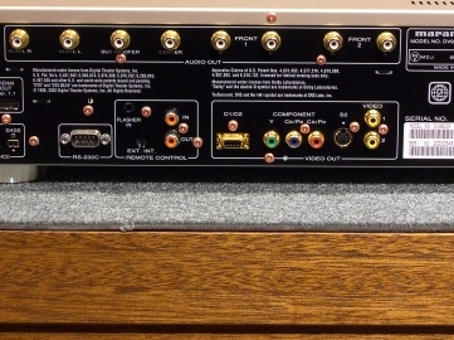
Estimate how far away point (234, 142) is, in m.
0.999
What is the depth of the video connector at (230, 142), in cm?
100.3
